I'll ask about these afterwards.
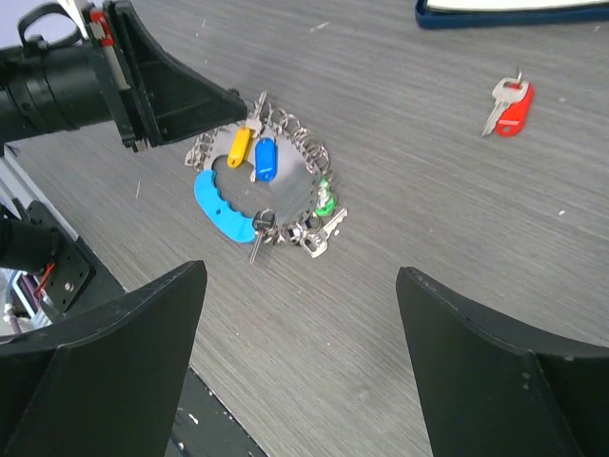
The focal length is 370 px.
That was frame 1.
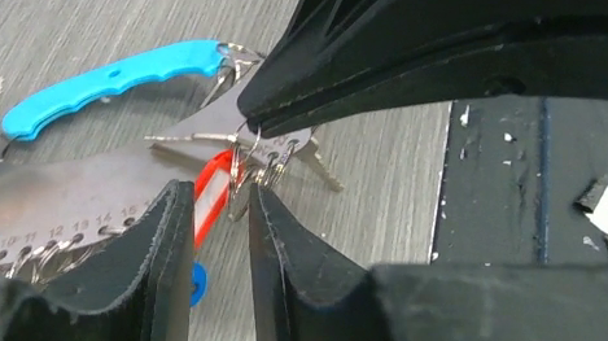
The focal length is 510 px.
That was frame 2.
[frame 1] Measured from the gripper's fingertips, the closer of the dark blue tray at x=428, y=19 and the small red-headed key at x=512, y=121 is the small red-headed key.
